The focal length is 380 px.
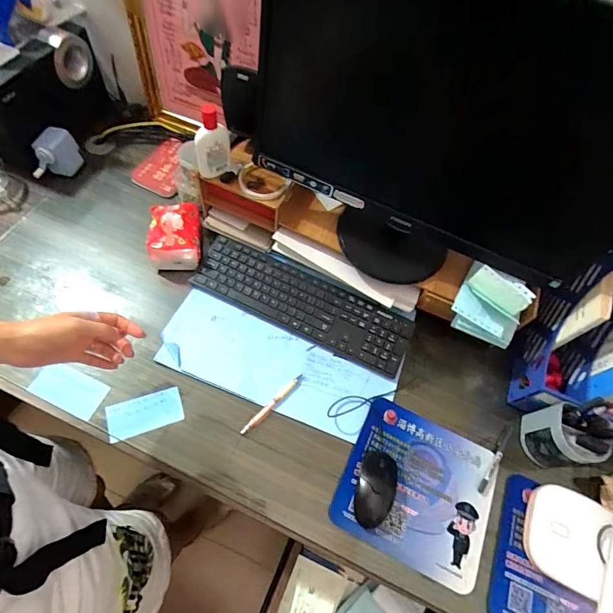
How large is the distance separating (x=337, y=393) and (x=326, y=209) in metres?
0.35

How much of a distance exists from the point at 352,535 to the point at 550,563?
11.88 inches

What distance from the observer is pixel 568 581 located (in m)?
0.56

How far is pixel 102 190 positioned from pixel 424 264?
2.458ft

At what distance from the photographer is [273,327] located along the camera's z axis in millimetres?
726

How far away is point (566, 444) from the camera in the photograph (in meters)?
0.61

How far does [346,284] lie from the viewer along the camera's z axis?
739mm

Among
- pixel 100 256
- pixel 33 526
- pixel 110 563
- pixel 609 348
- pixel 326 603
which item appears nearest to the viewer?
pixel 33 526

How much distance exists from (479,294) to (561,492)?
0.34 m

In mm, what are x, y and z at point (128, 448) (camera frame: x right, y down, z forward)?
(-288, 230, 615)

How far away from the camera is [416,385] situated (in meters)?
0.72

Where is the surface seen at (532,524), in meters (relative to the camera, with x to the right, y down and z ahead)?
(0.361, 0.348, 0.609)

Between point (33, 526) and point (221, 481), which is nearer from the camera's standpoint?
point (33, 526)

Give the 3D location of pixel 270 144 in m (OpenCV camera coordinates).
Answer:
(-0.073, -0.323, 0.762)

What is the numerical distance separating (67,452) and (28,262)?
14.99 inches

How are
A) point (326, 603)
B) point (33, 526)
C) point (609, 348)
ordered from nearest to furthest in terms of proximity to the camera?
1. point (33, 526)
2. point (609, 348)
3. point (326, 603)

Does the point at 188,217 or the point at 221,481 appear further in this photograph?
the point at 188,217

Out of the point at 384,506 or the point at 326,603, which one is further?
the point at 326,603

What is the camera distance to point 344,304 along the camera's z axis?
2.436ft

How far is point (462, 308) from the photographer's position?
65.2 centimetres

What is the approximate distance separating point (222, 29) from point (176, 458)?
826 mm

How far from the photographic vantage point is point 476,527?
0.61m

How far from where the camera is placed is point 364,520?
0.59m
